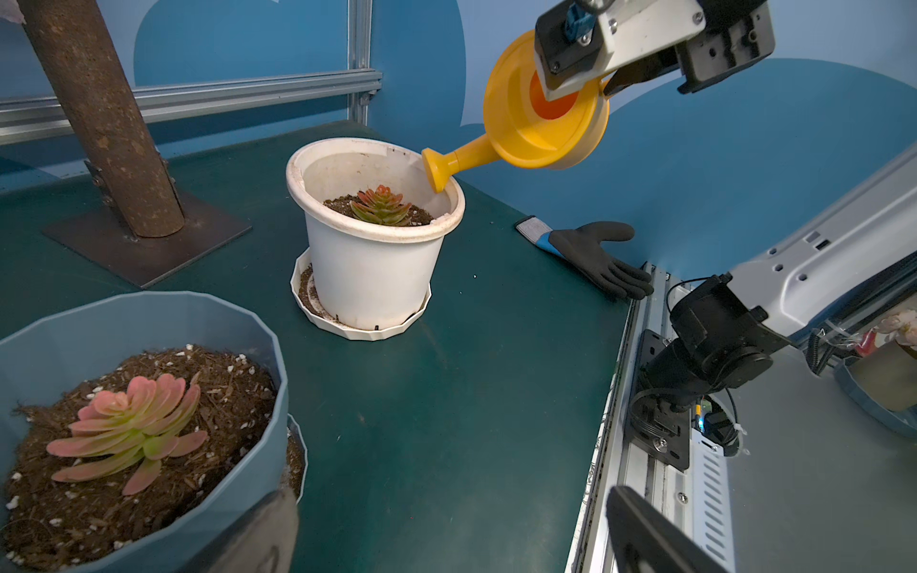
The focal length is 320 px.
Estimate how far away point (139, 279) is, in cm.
33.0
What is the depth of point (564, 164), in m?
0.283
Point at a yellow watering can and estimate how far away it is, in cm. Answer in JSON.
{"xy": [540, 124], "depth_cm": 26.2}
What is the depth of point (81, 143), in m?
0.294
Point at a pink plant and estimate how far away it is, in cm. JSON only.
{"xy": [129, 426], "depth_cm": 16.4}
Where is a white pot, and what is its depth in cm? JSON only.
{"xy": [371, 277], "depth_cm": 29.8}
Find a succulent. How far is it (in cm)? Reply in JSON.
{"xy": [381, 205], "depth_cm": 31.4}
